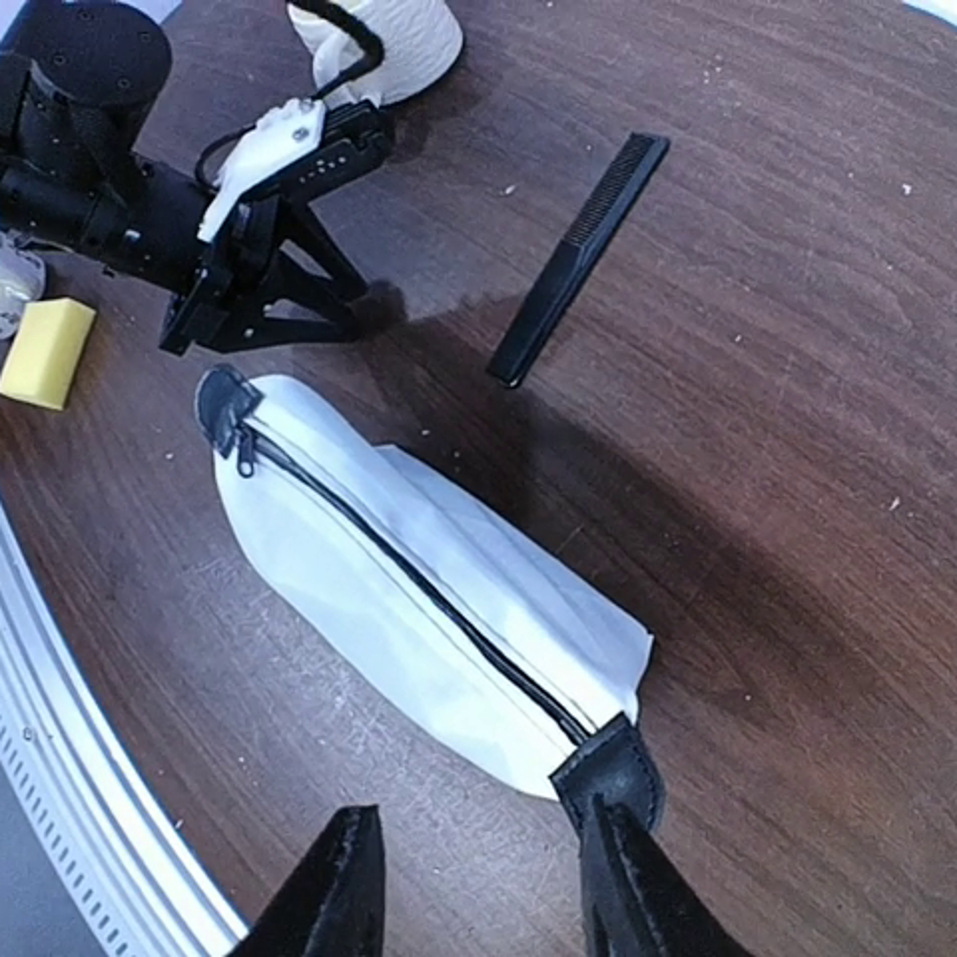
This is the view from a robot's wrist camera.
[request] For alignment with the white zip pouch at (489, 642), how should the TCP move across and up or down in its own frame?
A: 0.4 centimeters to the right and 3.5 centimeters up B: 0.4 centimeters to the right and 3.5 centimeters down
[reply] B: 0.4 centimeters to the right and 3.5 centimeters down
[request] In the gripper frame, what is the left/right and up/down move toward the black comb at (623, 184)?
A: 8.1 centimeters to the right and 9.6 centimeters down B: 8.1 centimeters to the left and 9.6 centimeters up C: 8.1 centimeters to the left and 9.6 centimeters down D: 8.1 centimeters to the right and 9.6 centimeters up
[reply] D: 8.1 centimeters to the right and 9.6 centimeters up
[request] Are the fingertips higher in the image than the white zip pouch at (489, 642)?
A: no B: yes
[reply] A: no
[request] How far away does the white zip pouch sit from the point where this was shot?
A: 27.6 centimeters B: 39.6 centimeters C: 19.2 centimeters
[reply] C: 19.2 centimeters
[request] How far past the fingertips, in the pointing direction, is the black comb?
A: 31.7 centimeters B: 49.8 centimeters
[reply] A: 31.7 centimeters
